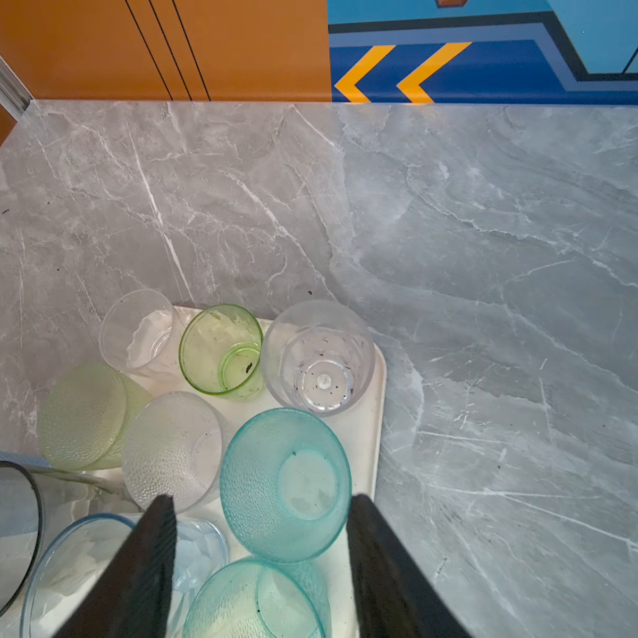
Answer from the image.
find the forward offset of the tray near x=354, y=424 from the fingertips along the gripper's axis
A rough figure will do. 0.18m.
Does the tray near x=354, y=424 lie on the left-hand or right-hand side of the gripper? Right.
